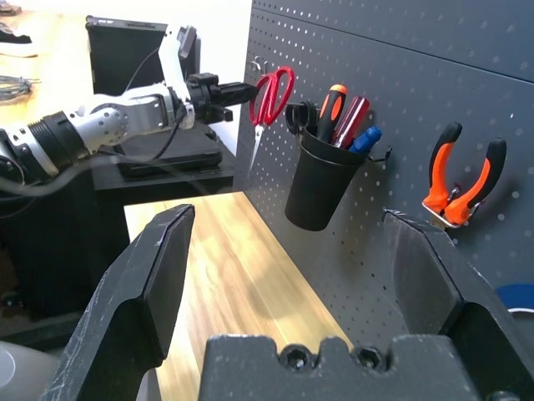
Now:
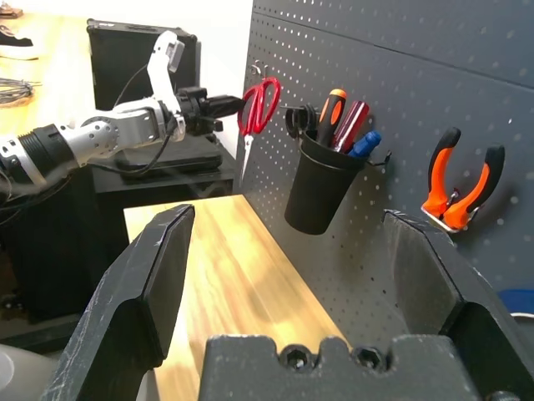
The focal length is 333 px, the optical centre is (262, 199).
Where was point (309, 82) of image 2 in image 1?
[310, 78]
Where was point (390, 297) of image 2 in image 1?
[391, 294]
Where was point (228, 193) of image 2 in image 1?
[228, 190]
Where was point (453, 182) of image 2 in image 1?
[454, 178]
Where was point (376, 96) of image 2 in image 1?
[377, 91]
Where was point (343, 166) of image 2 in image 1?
[343, 162]
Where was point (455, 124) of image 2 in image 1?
[457, 119]
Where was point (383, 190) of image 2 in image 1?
[383, 185]
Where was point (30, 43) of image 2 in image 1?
[29, 40]
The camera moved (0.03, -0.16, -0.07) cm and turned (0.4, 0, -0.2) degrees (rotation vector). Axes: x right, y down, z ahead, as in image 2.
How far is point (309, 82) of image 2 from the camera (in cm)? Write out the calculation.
Match in image 1: (310, 78)
Lens distortion: small
Corrected for the turn = (310, 78) rotated by (-0.4, 0, 0.2) degrees = (310, 81)
Parallax in x = 310 − 309 = 1 px, too small to triangulate
Estimated depth ≈ 54.4 cm
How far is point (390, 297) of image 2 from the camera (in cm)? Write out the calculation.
Match in image 1: (391, 294)
Lens distortion: small
Corrected for the turn = (391, 294) rotated by (-0.4, 0, 0.2) degrees = (391, 297)
Parallax in x = 391 − 390 = 1 px, too small to triangulate
Estimated depth ≈ 43.8 cm
